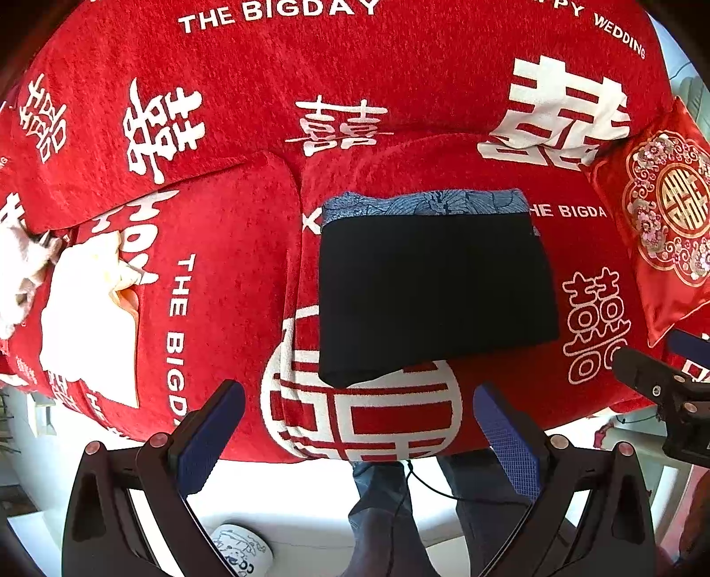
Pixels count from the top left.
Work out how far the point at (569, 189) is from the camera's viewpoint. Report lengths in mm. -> 366 mm or so.
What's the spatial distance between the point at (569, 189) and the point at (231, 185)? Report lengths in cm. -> I'd say 61 cm.
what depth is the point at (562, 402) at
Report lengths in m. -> It's 0.29 m away.
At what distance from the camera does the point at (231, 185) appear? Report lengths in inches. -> It's 16 in away.
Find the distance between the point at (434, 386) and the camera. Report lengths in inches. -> 12 in, roughly.
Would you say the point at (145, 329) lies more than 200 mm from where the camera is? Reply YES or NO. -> YES
